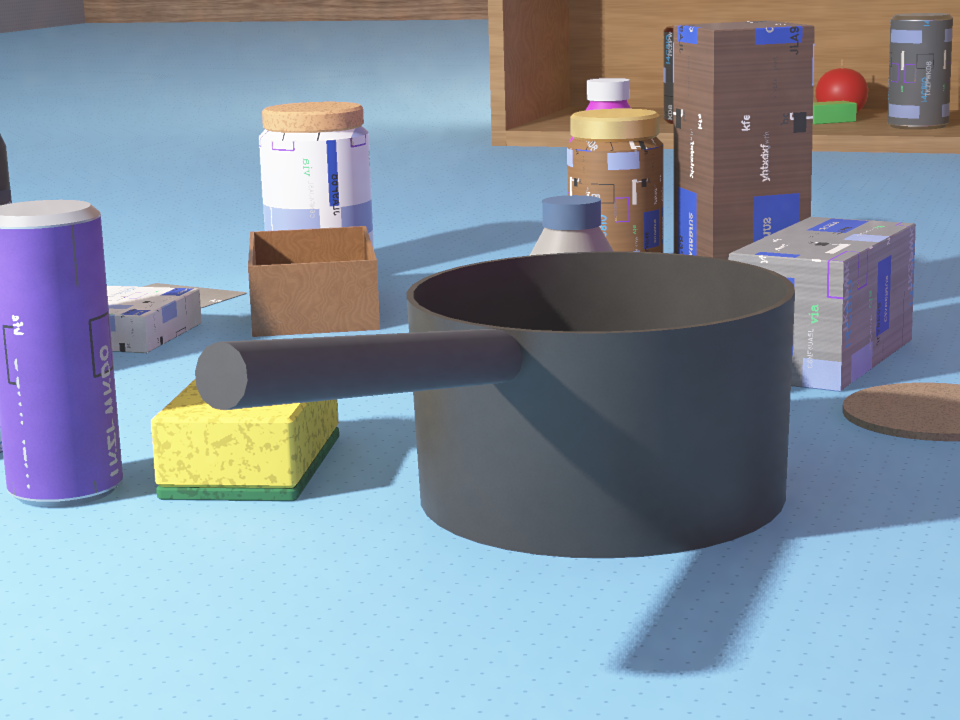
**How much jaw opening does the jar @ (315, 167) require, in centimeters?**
7.8 cm

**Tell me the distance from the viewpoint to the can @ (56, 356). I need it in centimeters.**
75.9 cm

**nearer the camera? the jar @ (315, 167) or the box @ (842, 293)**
The box

